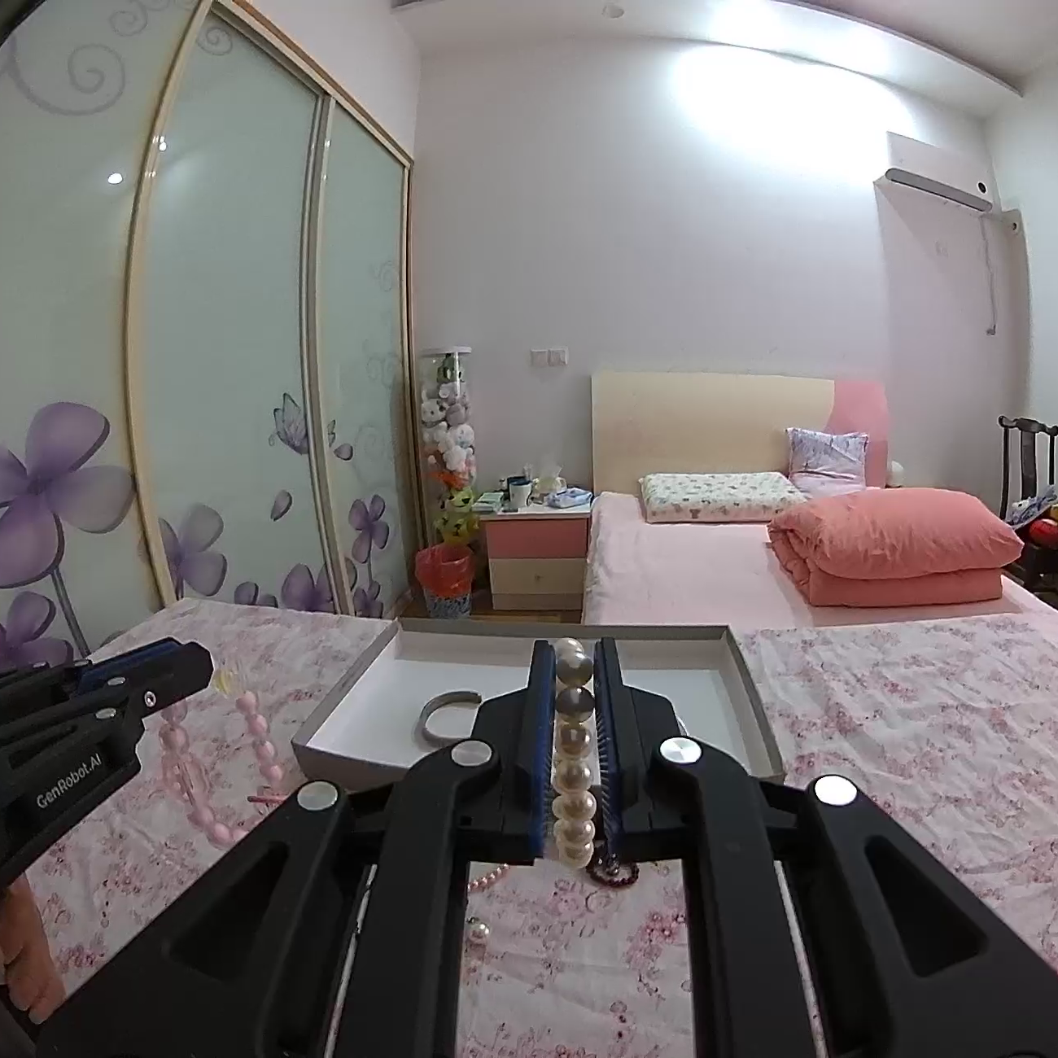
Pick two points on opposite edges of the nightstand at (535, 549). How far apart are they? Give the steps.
Actual size ≈ 47.8 cm
Endpoints: (535, 504), (535, 609)
Apparent size = 609 - 504 = 105 px
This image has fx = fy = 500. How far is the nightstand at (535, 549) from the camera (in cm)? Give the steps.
Distance from the camera = focal length × actual size / apparent size = 500 × 47.8 / 105 = 227.6 cm
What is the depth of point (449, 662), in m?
0.464
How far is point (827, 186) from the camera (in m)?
1.937
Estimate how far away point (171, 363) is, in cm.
87.2
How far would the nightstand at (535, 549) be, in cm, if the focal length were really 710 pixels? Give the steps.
Distance from the camera = focal length × actual size / apparent size = 710 × 47.8 / 105 = 323.2 cm
